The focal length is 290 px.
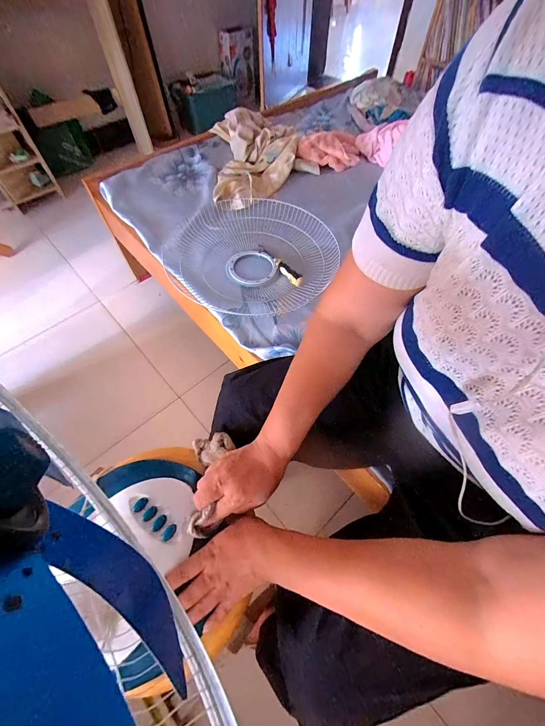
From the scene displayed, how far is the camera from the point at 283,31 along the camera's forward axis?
1.86m

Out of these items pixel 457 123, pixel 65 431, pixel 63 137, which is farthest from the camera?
pixel 63 137

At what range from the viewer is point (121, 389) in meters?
1.06

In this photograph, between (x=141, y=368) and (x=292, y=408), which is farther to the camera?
(x=141, y=368)

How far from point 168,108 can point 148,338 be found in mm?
1485

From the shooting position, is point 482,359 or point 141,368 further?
point 141,368

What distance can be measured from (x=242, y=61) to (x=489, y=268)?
2.50 meters

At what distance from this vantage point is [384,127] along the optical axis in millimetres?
1015

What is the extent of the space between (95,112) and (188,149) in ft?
3.41

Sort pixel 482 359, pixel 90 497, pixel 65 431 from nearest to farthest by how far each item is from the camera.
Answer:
pixel 482 359 → pixel 90 497 → pixel 65 431

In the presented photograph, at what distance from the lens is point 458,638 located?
0.662 ft

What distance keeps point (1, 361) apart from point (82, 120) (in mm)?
1413

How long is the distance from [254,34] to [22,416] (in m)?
2.71

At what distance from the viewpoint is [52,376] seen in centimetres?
99.6

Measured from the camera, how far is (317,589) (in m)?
0.29

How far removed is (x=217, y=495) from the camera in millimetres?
367

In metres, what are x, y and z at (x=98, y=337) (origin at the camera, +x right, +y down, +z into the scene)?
(-0.682, -0.102, 1.143)

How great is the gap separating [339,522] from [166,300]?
40.72 inches

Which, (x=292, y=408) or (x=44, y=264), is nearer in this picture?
(x=292, y=408)

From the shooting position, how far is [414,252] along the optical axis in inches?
9.68

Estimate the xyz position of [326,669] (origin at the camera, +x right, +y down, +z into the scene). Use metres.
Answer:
(0.065, 0.370, 0.352)

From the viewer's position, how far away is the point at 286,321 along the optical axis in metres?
0.68

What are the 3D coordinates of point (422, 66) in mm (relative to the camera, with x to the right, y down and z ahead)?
(796, -1578, 1548)
